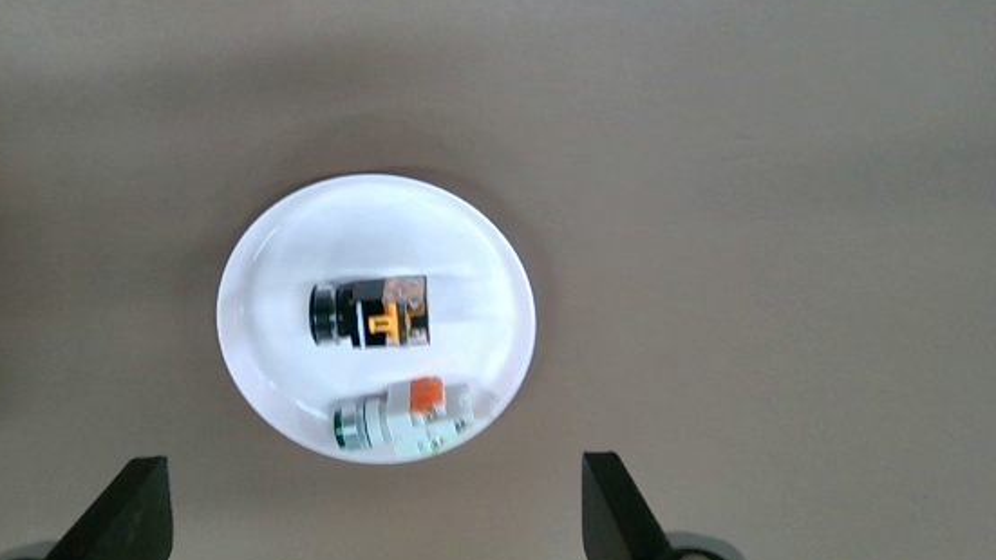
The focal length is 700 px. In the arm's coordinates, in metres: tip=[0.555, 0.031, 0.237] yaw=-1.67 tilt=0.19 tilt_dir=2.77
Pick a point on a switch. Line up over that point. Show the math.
Switch: pixel (371, 313)
Spot straight below the gripper: (418, 196)
Error right in the image ≈ -0.025 m
Error up in the image ≈ -0.059 m
Image right, in the arm's axes = (cos(yaw), sin(yaw)) = (cos(-1.67), sin(-1.67)) = (-0.099, -0.995)
Image up, in the arm's axes = (-sin(yaw), cos(yaw)) = (0.995, -0.099)
Move = error right × image right + error up × image up = -0.025 × (-0.099, -0.995) + (-0.059) × (0.995, -0.099) = (-0.056, 0.031) m
Goal = tip + move = (0.555, 0.031) + (-0.056, 0.031) = (0.499, 0.062) m
Distance to move = √((-0.056)² + 0.031²) = 0.064 m
Lined up before the move (within 0.02 m)? 0.064 ≥ 0.02, so no
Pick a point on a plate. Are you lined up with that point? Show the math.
Plate: pixel (266, 354)
Spot straight below the gripper: (418, 196)
Error right in the image ≈ -0.093 m
Error up in the image ≈ -0.102 m
Image right, in the arm's axes = (cos(yaw), sin(yaw)) = (cos(-1.67), sin(-1.67)) = (-0.099, -0.995)
Image up, in the arm's axes = (-sin(yaw), cos(yaw)) = (0.995, -0.099)
Move = error right × image right + error up × image up = -0.093 × (-0.099, -0.995) + (-0.102) × (0.995, -0.099) = (-0.092, 0.103) m
Goal = tip + move = (0.555, 0.031) + (-0.092, 0.103) = (0.463, 0.134) m
Distance to move = √((-0.092)² + 0.103²) = 0.138 m
Lined up (within 0.02 m)? 0.138 ≥ 0.02, so no
